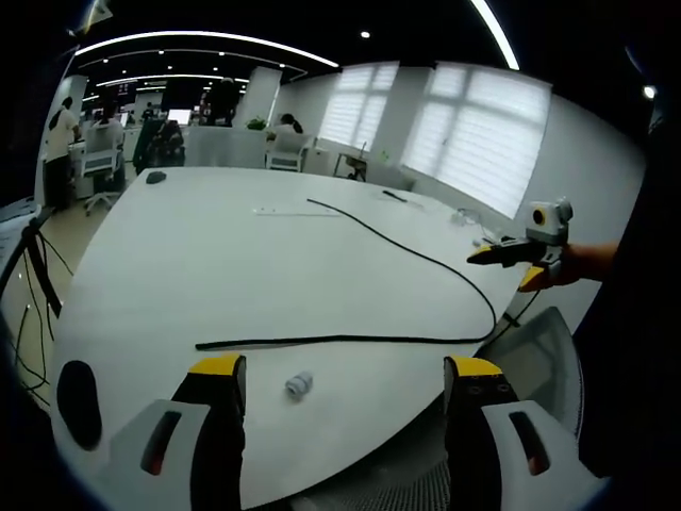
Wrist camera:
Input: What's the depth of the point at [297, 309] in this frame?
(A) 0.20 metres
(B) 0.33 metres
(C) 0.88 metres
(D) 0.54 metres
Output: (B)
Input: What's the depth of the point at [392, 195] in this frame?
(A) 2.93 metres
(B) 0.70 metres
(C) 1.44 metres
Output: (C)
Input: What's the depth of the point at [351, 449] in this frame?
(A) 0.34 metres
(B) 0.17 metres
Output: (B)
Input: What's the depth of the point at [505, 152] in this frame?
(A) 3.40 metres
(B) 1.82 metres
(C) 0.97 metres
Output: (B)
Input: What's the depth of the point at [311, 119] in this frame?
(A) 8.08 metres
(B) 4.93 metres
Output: (B)
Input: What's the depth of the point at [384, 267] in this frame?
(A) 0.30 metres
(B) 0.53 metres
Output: (B)
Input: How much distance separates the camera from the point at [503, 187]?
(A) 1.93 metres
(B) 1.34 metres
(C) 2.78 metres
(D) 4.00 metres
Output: (A)
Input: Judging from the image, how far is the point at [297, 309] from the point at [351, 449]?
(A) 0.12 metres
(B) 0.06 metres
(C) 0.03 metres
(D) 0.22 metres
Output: (D)
